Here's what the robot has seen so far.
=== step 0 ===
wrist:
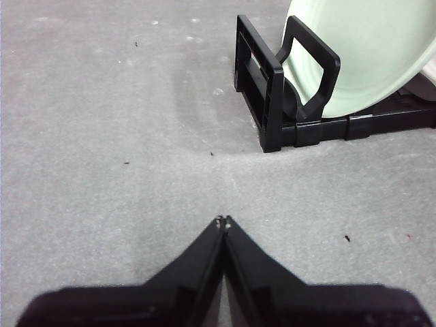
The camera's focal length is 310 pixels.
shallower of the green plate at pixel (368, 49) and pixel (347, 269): Pixel (347, 269)
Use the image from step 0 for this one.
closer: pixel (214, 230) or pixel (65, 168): Pixel (214, 230)
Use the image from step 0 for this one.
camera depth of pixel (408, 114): 29.2 centimetres
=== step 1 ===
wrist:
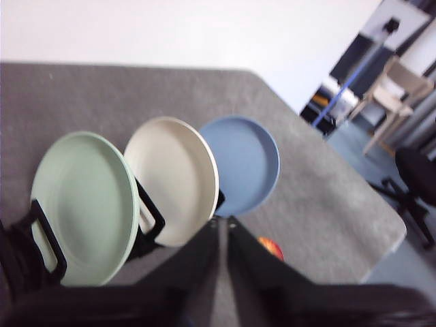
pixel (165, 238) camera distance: 49.0 centimetres
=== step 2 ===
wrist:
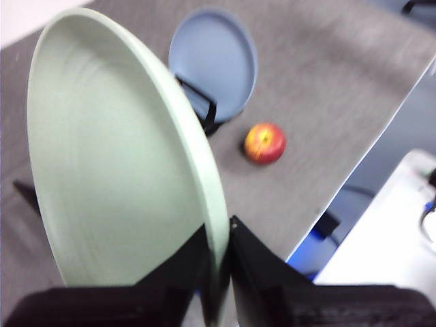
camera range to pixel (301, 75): 68.2 centimetres
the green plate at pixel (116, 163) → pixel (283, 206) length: 39.0 centimetres
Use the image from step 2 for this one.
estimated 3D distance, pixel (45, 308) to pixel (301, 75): 69.7 centimetres
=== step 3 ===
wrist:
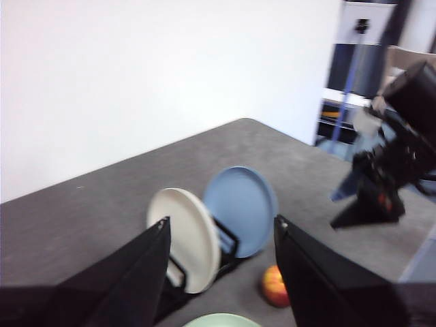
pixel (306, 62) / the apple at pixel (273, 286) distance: 114.0 centimetres
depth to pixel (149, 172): 93.7 centimetres
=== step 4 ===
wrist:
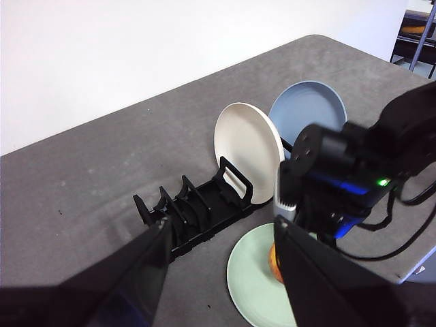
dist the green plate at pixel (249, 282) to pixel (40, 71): 67.3 centimetres
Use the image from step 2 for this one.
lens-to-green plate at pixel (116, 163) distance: 18.5 centimetres
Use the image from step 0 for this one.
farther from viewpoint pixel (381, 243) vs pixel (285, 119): Pixel (285, 119)
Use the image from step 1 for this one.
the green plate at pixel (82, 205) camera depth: 41.8 centimetres
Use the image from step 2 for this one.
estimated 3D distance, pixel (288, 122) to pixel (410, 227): 28.1 centimetres
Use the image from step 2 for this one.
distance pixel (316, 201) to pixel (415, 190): 18.6 centimetres
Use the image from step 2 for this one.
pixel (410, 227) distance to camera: 52.4 centimetres
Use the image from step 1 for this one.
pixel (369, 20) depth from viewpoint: 146.0 centimetres
